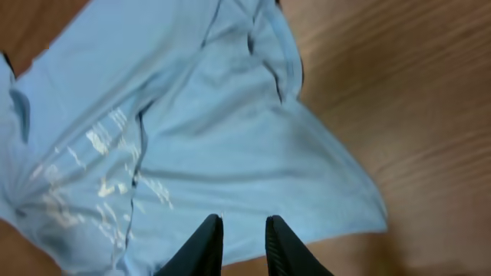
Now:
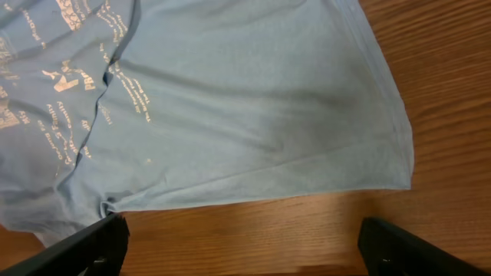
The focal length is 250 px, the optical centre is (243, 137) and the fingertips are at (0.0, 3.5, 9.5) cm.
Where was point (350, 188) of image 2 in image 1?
[341, 234]
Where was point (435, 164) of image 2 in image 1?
[404, 205]
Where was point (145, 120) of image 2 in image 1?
[169, 207]
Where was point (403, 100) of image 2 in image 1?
[360, 163]
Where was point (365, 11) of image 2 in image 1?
[309, 109]
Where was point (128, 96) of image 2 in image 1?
[153, 192]
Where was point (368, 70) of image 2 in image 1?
[325, 147]
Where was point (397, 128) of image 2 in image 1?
[363, 184]
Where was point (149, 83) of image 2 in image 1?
[166, 181]
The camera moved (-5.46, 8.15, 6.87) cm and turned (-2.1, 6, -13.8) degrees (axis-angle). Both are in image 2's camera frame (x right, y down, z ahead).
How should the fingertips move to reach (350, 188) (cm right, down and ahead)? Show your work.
In image 1: (341, 234)
Lens distortion: small
With the camera's turn undone = (341, 234) rotated by (2.1, -6, 13.8) degrees = (288, 238)
Disparity in x = 288 - 350 = -62 px
Pixels from centre = 288 - 243 = 45 px
Depth = (focal length * move right - pixels from centre * move ahead) / disparity = (250 * (-5.46) - 45 * 6.87) / (-62) = (-1365 - 309.15) / (-62) = -1674.15 / (-62) = 27.0 cm
Right of the camera ≈ 11.7 cm
Down from the camera ≈ 5.6 cm
From the fingertips = (right, down, depth) - fingertips = (11.7, 5.6, 27.0) - (0.0, 3.5, 9.5) = (11.7, 2.1, 17.5) cm
Between the fingers? no
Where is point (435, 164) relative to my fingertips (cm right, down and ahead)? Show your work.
In image 1: (404, 205)
Lens distortion: small
With the camera's turn undone = (404, 205) rotated by (2.1, -6, 13.8) degrees = (350, 223)
Disparity in x = 350 - 435 = -85 px
Pixels from centre = 350 - 243 = 107 px
Depth = (focal length * move right - pixels from centre * move ahead) / disparity = (250 * (-5.46) - 107 * 6.87) / (-85) = (-1365 - 735.09) / (-85) = -2100.09 / (-85) = 24.7 cm
Right of the camera ≈ 19.3 cm
Down from the camera ≈ 2.7 cm
From the fingertips = (right, down, depth) - fingertips = (19.3, 2.7, 24.7) - (0.0, 3.5, 9.5) = (19.3, -0.8, 15.2) cm
Between the fingers? no
